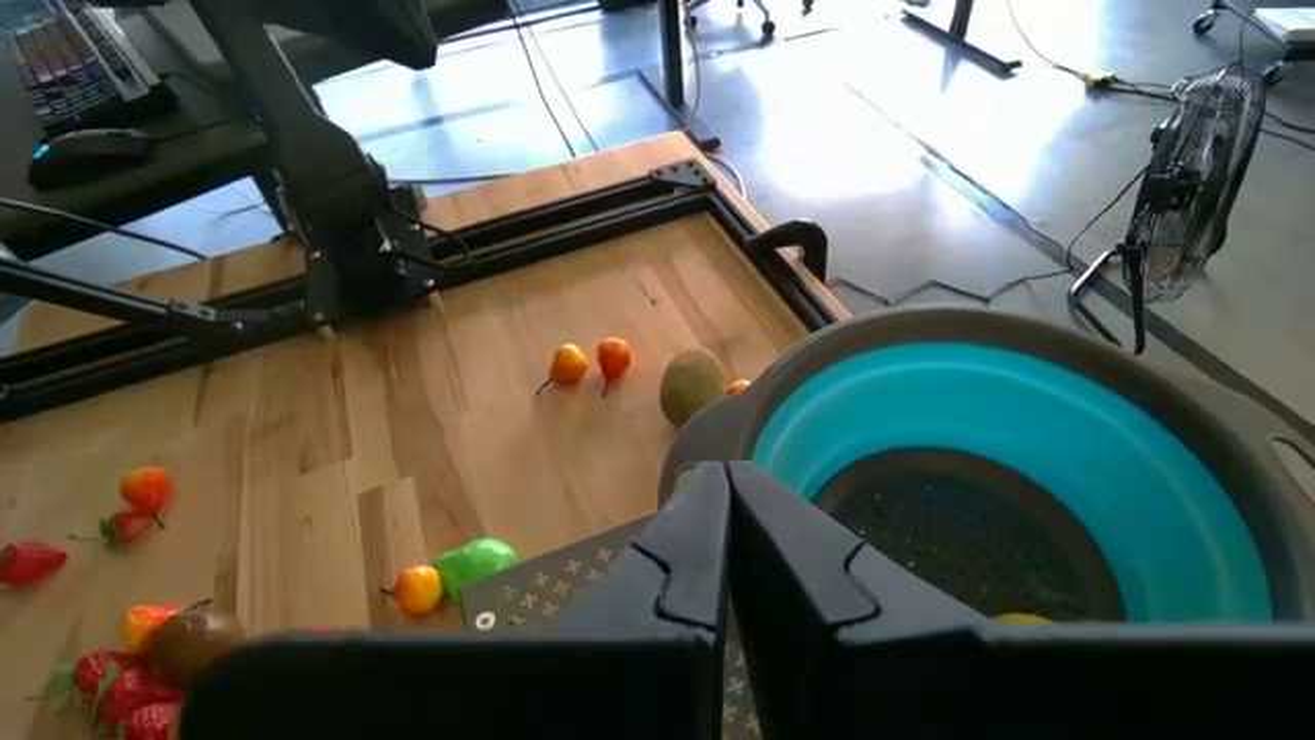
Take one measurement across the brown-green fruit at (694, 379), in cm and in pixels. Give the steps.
Real size ~ 5.8 cm
Edges: (661, 403), (720, 361)
Apparent size = sqrt((720 - 661)**2 + (403 - 361)**2) = 72 px
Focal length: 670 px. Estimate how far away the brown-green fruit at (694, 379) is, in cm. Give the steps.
Depth = focal length * real size / apparent size = 670 * 5.8 / 72 = 54.0 cm
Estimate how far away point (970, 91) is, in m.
2.73
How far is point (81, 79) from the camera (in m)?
0.89
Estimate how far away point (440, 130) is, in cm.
276.1
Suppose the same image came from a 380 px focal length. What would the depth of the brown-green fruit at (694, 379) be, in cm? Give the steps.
Depth = focal length * real size / apparent size = 380 * 5.8 / 72 = 30.6 cm
